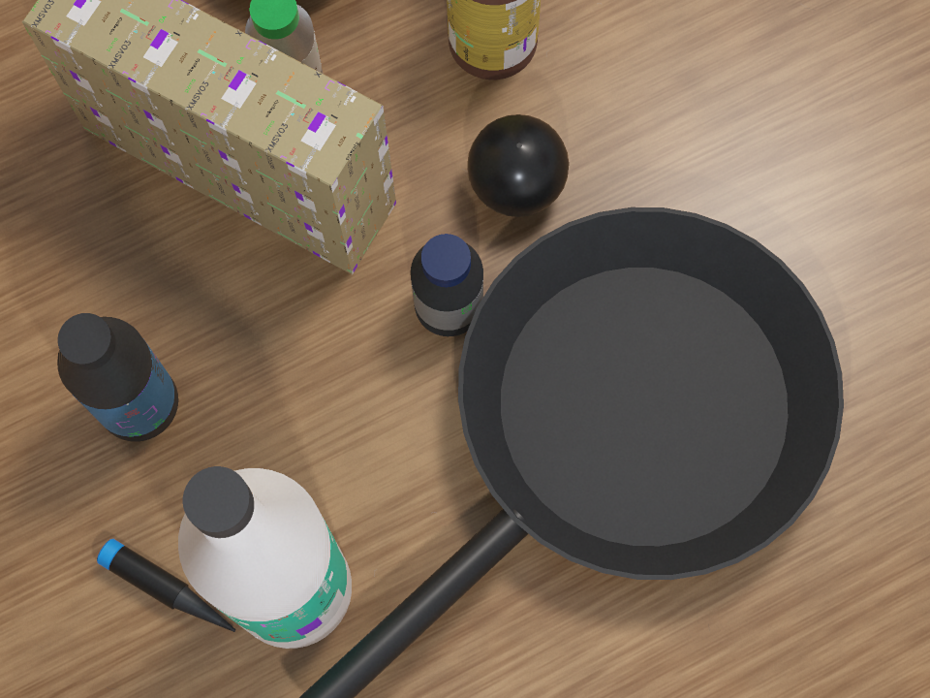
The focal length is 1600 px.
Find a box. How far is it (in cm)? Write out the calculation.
Pixel: (225, 117)
Edges: (32, 8), (394, 204)
Apparent size = sqrt((394 - 32)^2 + (204 - 8)^2) = 412 px
Actual size ≈ 26.1 cm
Depth = focal length * actual size / apparent size = 1600 * 26.1 / 412 = 101.4 cm
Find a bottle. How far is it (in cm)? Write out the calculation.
Pixel: (447, 284)
Edges: (412, 285), (482, 285)
Apparent size = 482 - 412 = 70 px
Actual size ≈ 4.4 cm
Depth = focal length * actual size / apparent size = 1600 * 4.4 / 70 = 100.6 cm
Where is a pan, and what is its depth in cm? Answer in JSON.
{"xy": [633, 410], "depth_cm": 103.3}
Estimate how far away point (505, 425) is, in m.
1.031
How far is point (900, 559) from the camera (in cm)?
100.9
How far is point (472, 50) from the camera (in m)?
1.067
